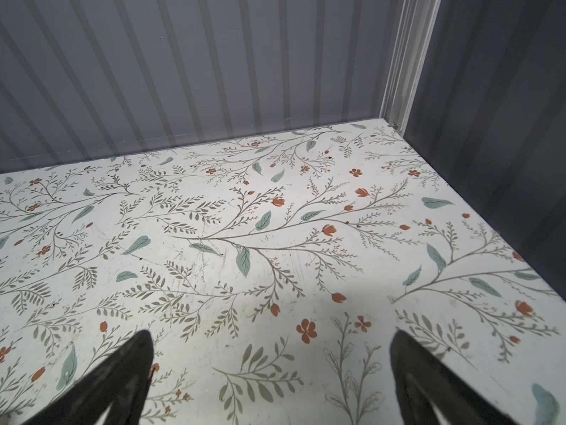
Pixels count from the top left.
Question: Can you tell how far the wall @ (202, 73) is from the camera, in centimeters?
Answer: 38.1 centimeters.

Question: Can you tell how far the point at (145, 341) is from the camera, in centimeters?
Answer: 8.5 centimeters.

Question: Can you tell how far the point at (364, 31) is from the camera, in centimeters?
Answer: 38.1 centimeters.

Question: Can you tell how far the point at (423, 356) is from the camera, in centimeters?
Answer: 8.1 centimeters.

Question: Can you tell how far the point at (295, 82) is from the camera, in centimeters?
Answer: 41.3 centimeters.

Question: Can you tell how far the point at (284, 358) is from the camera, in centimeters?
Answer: 18.7 centimeters.

